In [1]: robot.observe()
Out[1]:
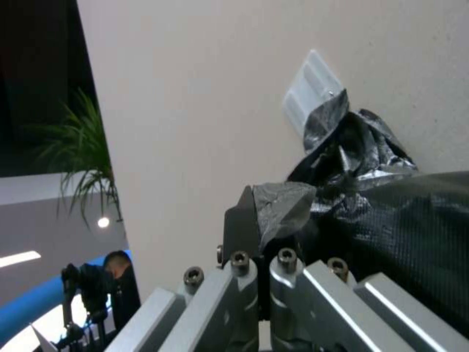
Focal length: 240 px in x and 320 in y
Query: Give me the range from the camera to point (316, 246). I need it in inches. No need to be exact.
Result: 4 in
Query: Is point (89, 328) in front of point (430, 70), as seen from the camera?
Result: No
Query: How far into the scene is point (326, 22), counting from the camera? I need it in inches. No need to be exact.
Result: 7 in
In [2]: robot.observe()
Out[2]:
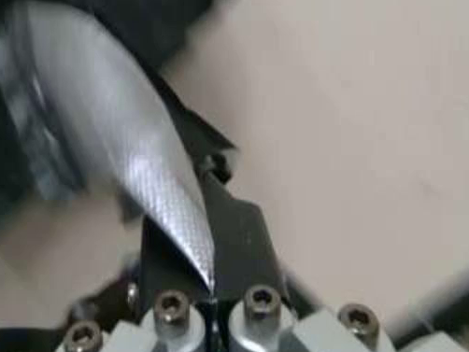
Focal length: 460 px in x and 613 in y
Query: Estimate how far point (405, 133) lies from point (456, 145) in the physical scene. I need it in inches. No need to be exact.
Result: 2 in
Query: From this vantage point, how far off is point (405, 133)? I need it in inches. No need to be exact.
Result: 17 in
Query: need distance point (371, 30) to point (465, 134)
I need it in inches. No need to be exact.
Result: 5 in
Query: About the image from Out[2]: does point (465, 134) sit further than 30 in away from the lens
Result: No
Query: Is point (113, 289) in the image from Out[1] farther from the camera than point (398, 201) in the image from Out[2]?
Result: Yes
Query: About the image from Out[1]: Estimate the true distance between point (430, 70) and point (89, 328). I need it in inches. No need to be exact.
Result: 45 in
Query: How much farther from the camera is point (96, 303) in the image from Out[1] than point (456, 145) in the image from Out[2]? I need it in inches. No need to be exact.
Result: 22 in
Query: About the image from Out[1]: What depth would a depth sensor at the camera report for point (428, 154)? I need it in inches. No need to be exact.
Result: 5 in
